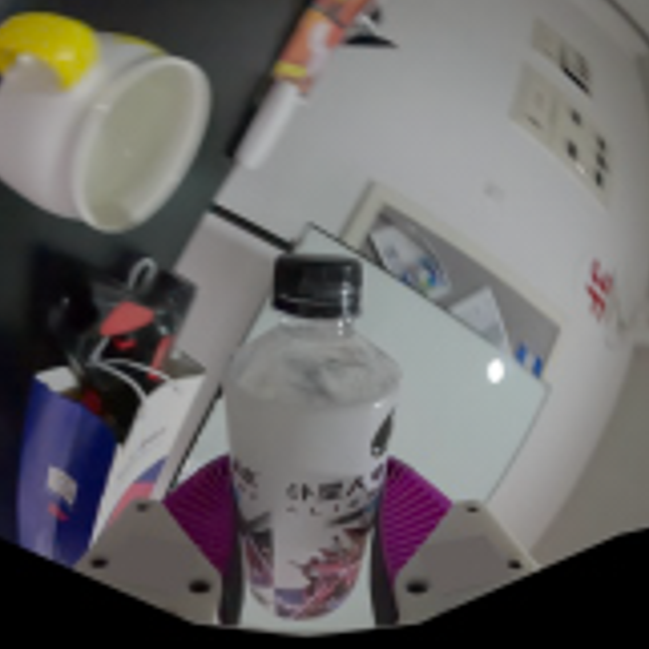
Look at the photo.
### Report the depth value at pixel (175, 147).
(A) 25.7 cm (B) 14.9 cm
(B)

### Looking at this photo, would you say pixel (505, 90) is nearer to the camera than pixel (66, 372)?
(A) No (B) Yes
(A)

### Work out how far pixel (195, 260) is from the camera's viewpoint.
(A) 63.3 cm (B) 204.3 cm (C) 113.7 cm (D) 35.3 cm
(C)

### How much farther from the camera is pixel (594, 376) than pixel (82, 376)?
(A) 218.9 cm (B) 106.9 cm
(B)

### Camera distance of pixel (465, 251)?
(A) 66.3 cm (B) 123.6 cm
(B)

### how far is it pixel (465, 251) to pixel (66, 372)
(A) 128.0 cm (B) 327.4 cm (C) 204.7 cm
(A)

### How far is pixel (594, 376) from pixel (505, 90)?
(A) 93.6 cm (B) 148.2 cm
(B)

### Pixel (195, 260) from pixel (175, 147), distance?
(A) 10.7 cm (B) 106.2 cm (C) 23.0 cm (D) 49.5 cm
(B)

